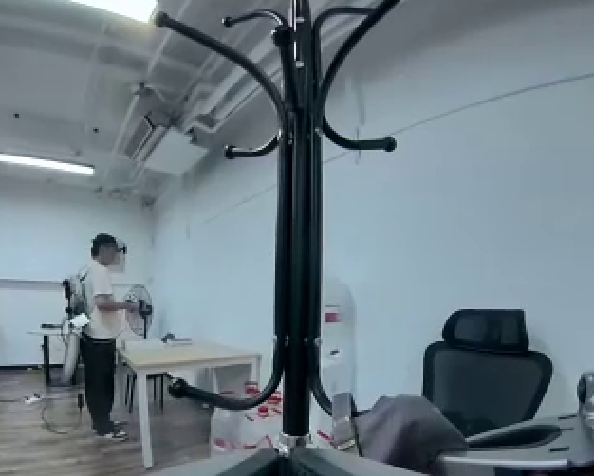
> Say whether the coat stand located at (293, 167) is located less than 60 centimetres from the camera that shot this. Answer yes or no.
Yes.
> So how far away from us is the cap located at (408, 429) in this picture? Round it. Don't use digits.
Eighteen centimetres.
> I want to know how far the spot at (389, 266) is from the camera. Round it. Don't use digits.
One hundred sixty-one centimetres.
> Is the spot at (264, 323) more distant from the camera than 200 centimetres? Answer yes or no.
Yes.
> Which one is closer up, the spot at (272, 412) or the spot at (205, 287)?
The spot at (272, 412).
